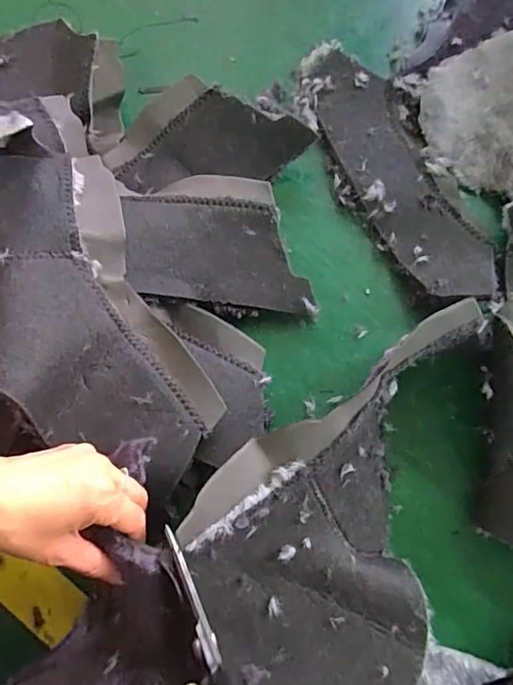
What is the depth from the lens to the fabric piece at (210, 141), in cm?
51.5
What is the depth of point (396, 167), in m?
0.510
